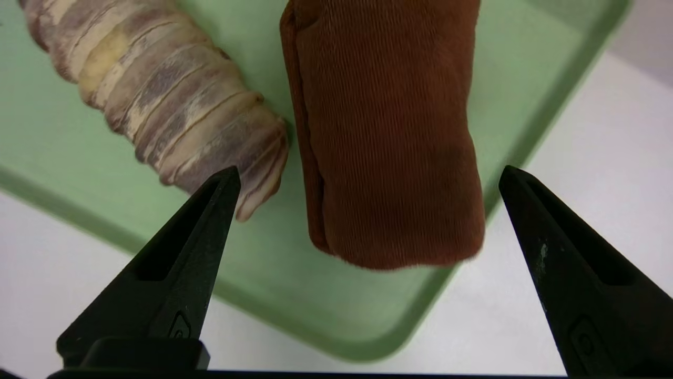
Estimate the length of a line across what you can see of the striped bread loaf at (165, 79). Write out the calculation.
Real size: about 6.5 cm
Edge pixels: (111, 130), (210, 38)
Size in pixels = sqrt((210 - 111)^2 + (130 - 38)^2) = 135 px
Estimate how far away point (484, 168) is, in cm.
18.9
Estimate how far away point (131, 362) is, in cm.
5.4
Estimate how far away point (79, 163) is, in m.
0.202
